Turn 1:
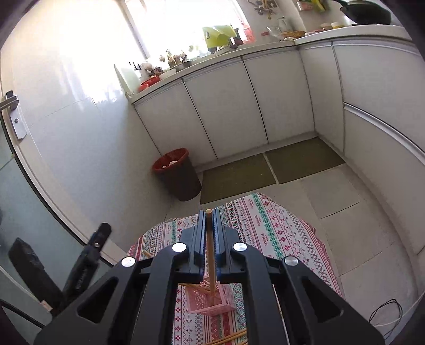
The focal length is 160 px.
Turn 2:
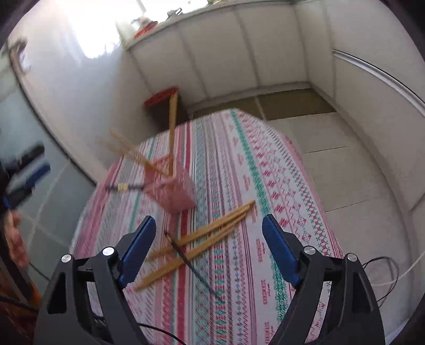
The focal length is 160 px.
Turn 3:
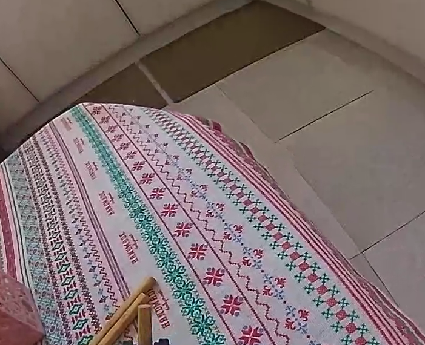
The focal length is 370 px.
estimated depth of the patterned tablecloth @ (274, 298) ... 238 millimetres.
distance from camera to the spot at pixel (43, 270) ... 340 millimetres.
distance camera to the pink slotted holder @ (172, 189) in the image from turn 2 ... 285 millimetres.
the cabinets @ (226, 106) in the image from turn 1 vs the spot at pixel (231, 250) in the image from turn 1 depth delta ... 915 millimetres.
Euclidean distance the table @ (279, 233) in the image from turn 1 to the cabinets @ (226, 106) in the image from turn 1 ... 849 millimetres.
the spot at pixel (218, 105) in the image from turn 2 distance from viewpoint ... 1187 millimetres.
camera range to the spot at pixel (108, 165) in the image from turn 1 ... 688 millimetres.
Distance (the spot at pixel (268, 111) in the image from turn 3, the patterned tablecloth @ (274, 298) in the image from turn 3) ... 614 millimetres.
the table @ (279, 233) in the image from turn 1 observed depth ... 401 millimetres.
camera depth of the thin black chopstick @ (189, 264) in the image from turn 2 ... 264 millimetres.
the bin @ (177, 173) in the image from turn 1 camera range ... 985 millimetres.
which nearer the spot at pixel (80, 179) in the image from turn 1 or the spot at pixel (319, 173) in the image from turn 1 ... The spot at pixel (80, 179) in the image from turn 1.
